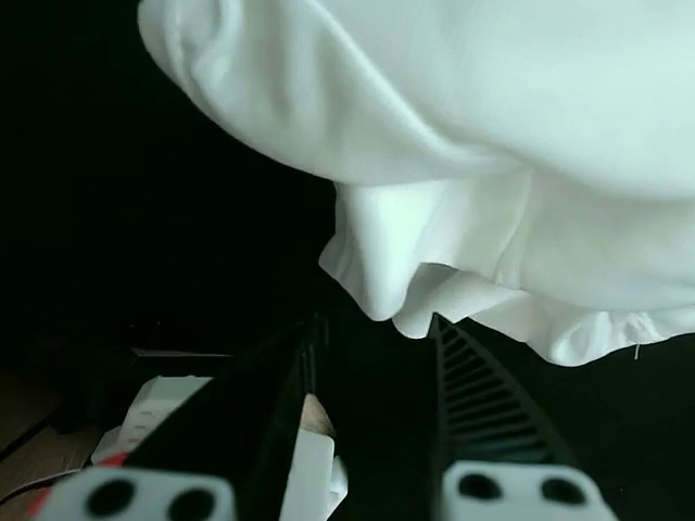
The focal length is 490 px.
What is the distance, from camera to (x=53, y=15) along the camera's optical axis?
14.6 centimetres

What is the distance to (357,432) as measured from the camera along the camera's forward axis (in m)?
0.218

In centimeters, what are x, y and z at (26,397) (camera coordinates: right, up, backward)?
(-13.6, -6.2, -21.3)

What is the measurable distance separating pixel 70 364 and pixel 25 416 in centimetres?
3.9

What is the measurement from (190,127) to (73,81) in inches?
1.48

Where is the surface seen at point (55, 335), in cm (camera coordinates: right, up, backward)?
(-11.5, -3.3, -19.9)

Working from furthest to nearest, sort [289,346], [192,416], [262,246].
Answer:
[262,246]
[289,346]
[192,416]

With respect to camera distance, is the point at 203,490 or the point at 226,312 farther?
the point at 226,312

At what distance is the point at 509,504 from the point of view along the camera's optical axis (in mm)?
83

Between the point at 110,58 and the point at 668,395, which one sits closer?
the point at 110,58

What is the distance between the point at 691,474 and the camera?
225 mm

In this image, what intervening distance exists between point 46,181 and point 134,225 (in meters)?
0.032

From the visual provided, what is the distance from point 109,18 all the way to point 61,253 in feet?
0.281

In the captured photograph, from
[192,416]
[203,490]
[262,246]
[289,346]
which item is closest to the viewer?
[203,490]

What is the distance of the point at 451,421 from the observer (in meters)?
0.111

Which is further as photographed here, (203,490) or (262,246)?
(262,246)

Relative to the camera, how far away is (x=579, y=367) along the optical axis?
0.197 metres

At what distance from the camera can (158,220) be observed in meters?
0.176

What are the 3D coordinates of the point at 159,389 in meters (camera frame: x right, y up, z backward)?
(-0.076, -0.056, -0.204)

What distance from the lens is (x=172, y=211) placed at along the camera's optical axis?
0.174 meters

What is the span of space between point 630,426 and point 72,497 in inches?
8.46

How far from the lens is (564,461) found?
9.8cm
